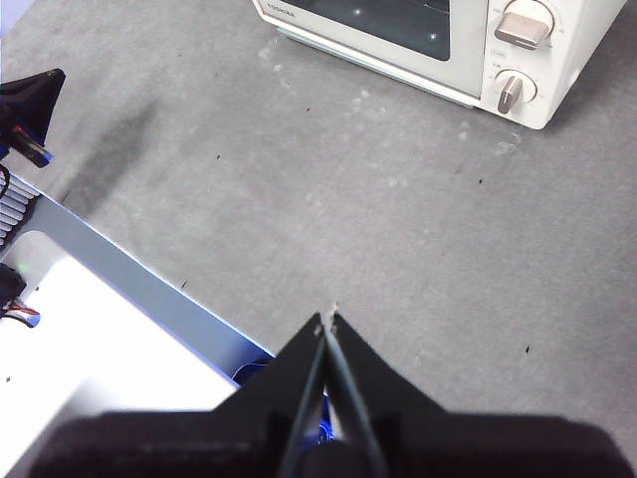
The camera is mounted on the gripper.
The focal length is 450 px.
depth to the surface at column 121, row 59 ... 653 mm
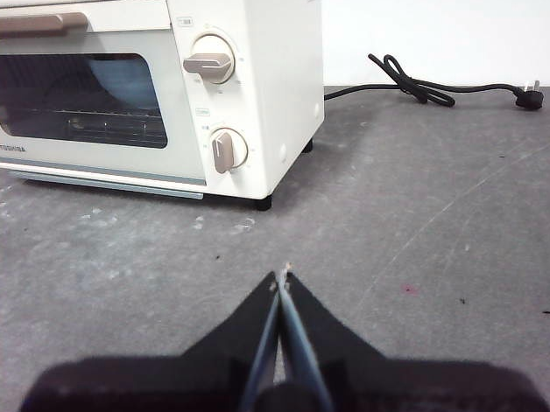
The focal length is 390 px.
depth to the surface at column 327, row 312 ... 97 mm
